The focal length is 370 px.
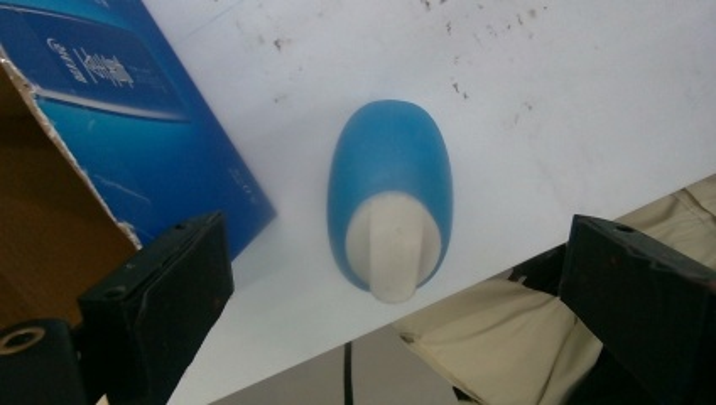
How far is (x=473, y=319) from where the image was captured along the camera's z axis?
497 mm

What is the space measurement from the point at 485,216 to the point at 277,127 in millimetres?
196

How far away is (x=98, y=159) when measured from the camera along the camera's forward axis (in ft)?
0.516

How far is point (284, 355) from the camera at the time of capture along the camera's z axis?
14.52 inches

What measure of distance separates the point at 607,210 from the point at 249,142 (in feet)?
1.044

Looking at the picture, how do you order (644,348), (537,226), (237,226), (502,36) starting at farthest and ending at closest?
(537,226)
(502,36)
(237,226)
(644,348)

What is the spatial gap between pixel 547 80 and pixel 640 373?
10.98 inches

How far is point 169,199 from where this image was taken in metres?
0.191

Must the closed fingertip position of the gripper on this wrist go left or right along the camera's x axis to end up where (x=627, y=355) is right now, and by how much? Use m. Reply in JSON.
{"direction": "right", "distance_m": 0.047}

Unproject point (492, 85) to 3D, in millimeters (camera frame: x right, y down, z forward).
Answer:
(109, -96, 297)

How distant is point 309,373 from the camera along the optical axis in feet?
3.867

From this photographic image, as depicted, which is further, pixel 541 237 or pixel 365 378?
pixel 365 378

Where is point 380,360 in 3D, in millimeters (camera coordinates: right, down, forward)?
(71, 493, 1148)

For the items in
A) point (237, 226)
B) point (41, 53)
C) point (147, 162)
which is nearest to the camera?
point (41, 53)

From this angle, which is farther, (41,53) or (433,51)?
(433,51)

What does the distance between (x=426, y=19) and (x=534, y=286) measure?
16.92 inches

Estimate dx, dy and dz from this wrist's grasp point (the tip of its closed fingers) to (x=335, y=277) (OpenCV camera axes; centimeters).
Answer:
(-3.1, 6.2, 23.0)

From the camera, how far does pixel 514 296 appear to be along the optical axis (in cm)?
52.0

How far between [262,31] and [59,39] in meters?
0.147

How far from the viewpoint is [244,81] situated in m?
0.298

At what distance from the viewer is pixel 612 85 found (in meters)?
0.297

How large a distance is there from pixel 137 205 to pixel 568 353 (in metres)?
0.509

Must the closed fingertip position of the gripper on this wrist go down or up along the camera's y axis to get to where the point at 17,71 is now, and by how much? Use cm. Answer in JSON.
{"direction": "up", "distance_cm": 5.8}

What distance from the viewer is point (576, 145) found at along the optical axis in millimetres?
309

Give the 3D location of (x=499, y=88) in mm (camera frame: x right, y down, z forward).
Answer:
(115, -94, 298)

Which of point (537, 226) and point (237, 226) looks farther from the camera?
point (537, 226)

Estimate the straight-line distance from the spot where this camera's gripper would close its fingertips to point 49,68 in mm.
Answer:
160
